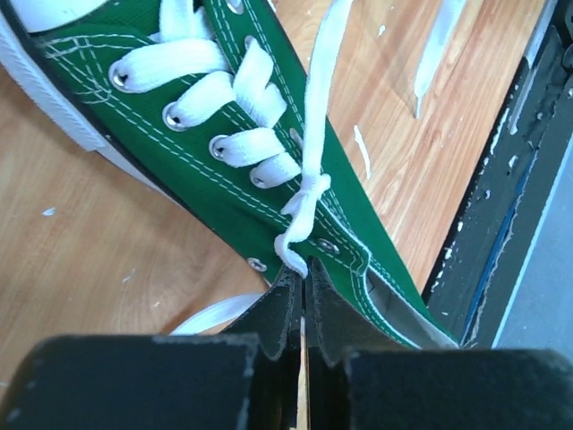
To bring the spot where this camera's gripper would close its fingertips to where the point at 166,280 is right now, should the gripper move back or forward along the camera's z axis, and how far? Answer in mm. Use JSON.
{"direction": "forward", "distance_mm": 29}

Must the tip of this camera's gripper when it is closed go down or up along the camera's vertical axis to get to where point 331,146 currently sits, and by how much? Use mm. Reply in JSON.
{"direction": "up", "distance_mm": 49}

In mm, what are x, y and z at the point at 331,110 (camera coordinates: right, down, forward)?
(25, -57, 213)

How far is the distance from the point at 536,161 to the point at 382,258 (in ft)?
0.865

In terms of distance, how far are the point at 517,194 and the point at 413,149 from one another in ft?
0.501

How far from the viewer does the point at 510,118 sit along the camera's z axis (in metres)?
0.316

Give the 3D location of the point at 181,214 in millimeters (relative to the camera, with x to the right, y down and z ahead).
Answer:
(-47, 0, 177)

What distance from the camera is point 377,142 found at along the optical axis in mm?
235

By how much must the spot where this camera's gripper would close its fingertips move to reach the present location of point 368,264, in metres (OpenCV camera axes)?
(0.028, 0.002, 0.013)

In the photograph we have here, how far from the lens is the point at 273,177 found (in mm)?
135

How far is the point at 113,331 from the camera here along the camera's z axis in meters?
0.169

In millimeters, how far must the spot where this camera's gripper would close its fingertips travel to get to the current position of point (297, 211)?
23

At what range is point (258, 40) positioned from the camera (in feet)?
0.447

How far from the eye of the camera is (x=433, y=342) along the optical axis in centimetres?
19.0

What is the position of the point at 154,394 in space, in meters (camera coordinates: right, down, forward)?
(-0.011, 0.015, 0.032)

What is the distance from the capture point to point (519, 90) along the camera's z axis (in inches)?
12.49

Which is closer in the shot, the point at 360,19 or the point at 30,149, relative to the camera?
the point at 30,149

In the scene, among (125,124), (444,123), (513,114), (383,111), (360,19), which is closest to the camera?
(125,124)

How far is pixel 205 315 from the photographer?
0.188 m

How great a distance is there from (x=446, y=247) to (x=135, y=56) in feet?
0.843

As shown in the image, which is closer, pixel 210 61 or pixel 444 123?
pixel 210 61

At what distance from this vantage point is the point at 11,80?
137mm

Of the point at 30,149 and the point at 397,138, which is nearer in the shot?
the point at 30,149

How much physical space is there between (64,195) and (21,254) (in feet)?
0.086

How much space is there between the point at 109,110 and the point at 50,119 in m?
0.040

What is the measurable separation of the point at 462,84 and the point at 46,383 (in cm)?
30.1

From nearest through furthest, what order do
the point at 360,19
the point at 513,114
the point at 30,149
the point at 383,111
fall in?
the point at 30,149, the point at 360,19, the point at 383,111, the point at 513,114
